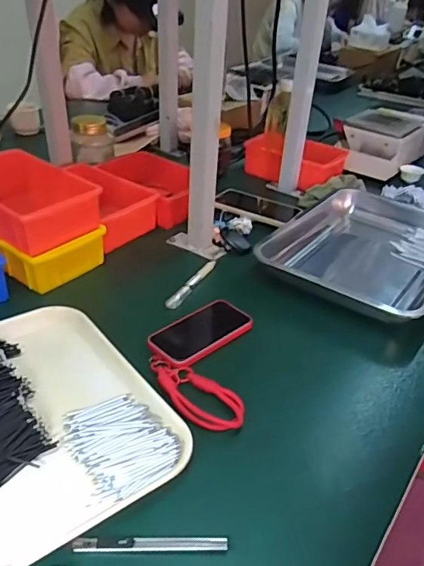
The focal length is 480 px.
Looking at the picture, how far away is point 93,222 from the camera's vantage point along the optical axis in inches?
27.47

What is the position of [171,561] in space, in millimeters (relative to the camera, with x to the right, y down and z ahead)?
(-33, 228, 369)

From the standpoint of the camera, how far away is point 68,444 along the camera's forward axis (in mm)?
449

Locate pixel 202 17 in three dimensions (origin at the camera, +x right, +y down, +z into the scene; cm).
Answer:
(-1.1, -31.4, 62.2)

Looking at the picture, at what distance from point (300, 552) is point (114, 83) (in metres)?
1.40

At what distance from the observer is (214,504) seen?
0.41m

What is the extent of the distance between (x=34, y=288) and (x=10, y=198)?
176 millimetres

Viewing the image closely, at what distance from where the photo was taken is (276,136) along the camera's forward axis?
3.411 feet

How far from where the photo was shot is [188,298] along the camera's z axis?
0.69 meters

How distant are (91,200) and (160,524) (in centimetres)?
44.9

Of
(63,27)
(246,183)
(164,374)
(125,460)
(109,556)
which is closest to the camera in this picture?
(109,556)

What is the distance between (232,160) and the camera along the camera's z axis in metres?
1.10

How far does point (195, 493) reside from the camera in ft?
1.38

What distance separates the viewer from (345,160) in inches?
42.53

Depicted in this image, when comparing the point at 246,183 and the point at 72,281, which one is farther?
the point at 246,183

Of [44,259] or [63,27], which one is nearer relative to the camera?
[44,259]

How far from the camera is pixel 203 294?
2.307 feet

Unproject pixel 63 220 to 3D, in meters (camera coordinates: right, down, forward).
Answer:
(-0.196, -0.080, 0.652)

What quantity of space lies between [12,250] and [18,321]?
0.12m

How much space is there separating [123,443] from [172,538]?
4.00 inches

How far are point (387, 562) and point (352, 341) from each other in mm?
346

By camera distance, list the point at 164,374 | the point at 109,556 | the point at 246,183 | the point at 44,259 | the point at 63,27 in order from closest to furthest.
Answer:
1. the point at 109,556
2. the point at 164,374
3. the point at 44,259
4. the point at 246,183
5. the point at 63,27

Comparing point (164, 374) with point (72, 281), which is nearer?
point (164, 374)
